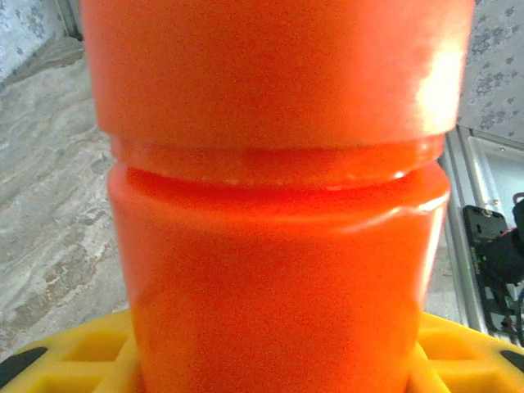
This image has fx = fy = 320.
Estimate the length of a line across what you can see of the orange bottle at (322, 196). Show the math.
Real size ≈ 5.6 cm
Edges: (110, 196), (446, 196)
Apparent size = 446 − 110 = 336 px
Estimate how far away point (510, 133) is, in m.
0.65
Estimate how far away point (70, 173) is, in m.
0.42
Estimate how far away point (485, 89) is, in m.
0.59
